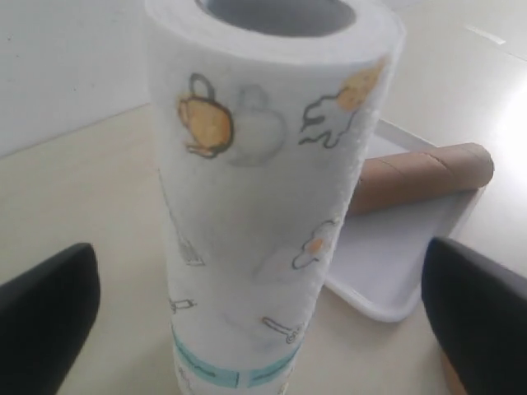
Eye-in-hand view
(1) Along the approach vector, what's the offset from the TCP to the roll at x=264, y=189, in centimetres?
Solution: 1.0 centimeters
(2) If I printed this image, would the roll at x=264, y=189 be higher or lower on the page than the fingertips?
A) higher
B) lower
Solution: A) higher
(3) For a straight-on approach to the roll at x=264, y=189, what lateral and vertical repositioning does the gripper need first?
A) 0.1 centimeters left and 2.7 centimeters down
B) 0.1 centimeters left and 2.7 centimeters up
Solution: B) 0.1 centimeters left and 2.7 centimeters up
